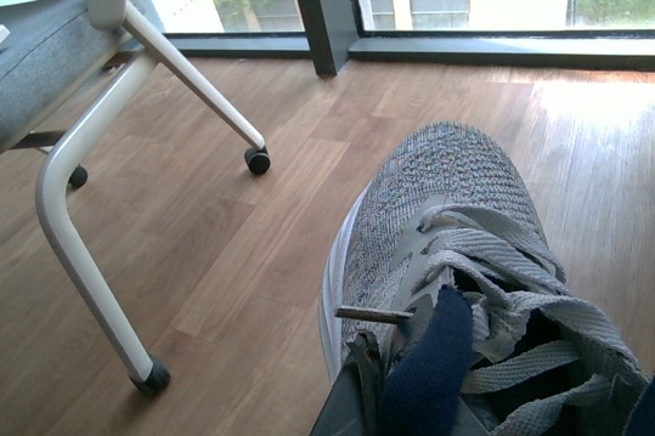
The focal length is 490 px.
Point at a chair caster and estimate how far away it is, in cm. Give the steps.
Pixel: (159, 375)
Opposite edges: (142, 392), (162, 365)
Apparent span = sqrt((162 - 142)**2 + (392 - 365)**2) = 34 px
Physical span ~ 4.7 cm
Depth = focal length * physical span / apparent span = 490 * 4.7 / 34 = 67.7 cm
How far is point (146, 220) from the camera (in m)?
1.040
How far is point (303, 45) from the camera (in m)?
1.445
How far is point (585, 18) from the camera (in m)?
1.149
